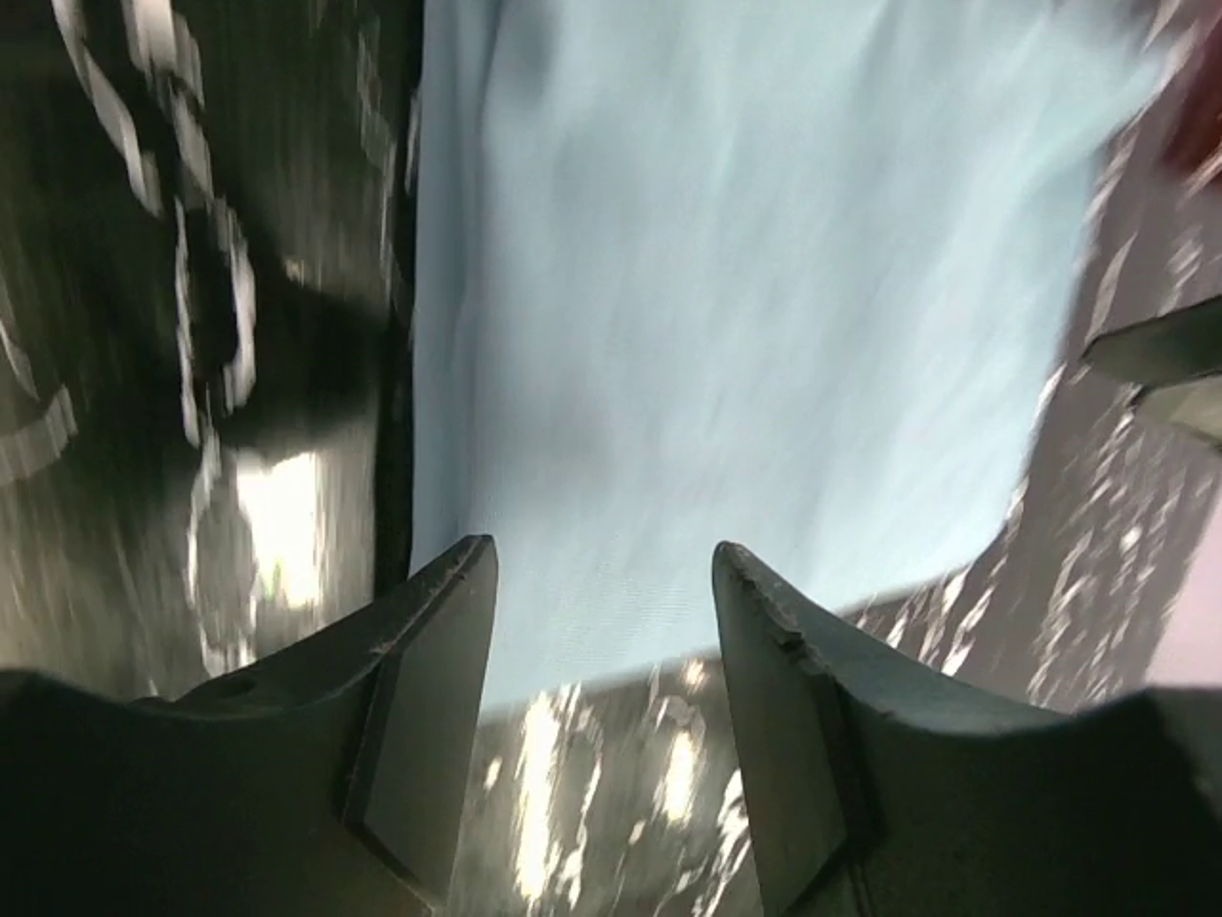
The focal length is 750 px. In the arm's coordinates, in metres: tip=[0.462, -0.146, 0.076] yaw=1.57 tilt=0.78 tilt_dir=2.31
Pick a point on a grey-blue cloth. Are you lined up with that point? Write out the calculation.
Grey-blue cloth: at (749, 256)
Where the gripper would land if lowered straight down: (526, 508)
Offset right in the image ≈ 0.070 m
Offset up in the image ≈ 0.053 m
Image right, in the arm's axes = (cos(yaw), sin(yaw)) = (cos(1.57), sin(1.57)) = (0.001, 1.000)
Image up, in the arm's axes = (-sin(yaw), cos(yaw)) = (-1.000, 0.001)
Move = offset right × image right + offset up × image up = 0.070 × (0.001, 1.000) + 0.053 × (-1.000, 0.001) = (-0.053, 0.070) m
Goal = tip + move = (0.462, -0.146) + (-0.053, 0.070) = (0.409, -0.076) m
Length of the move = √((-0.053)² + 0.070²) = 0.088 m
Lined up (within 0.02 m)? 0.088 ≥ 0.02, so no
